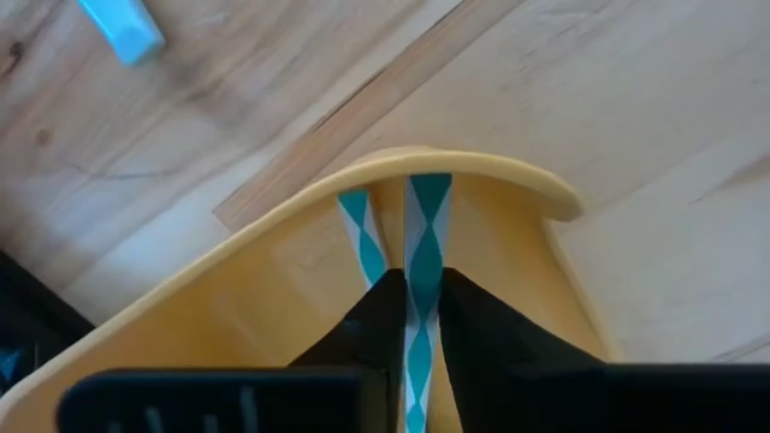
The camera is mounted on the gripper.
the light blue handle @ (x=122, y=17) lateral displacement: 3.5 inches to the left
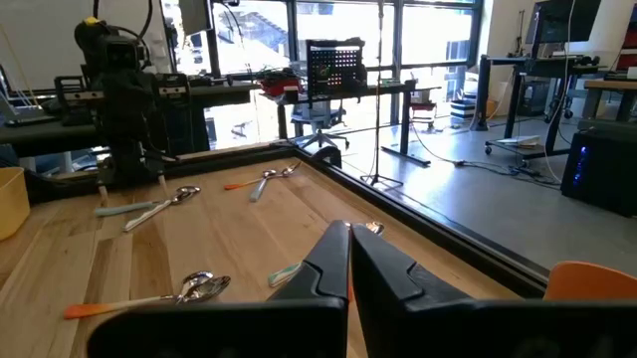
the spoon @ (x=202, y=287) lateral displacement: 5.8 inches to the left
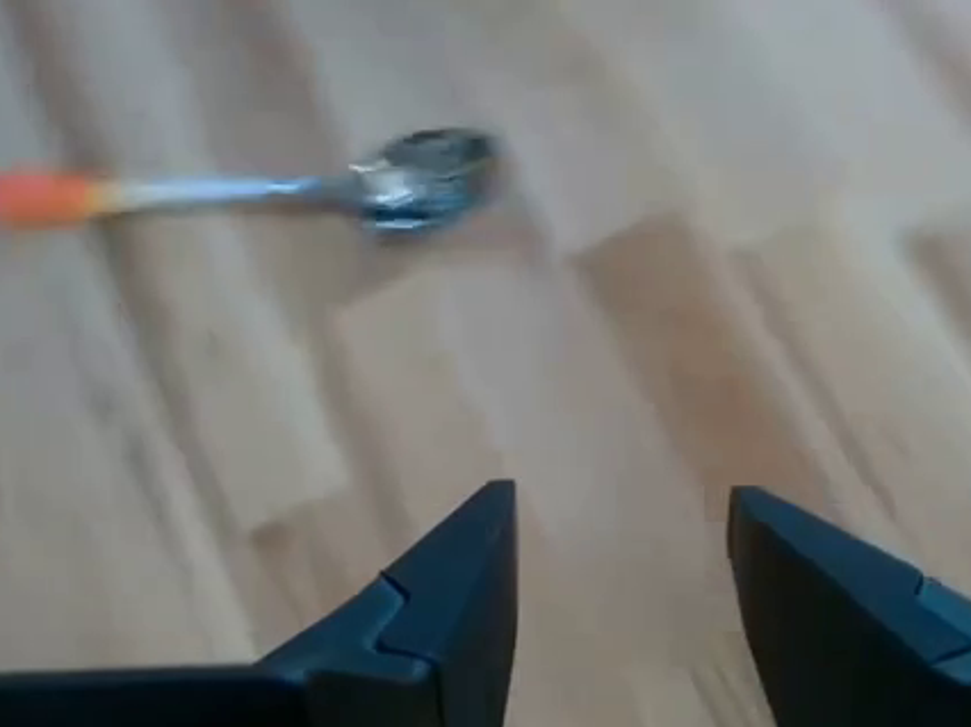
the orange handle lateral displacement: 7.3 inches to the left
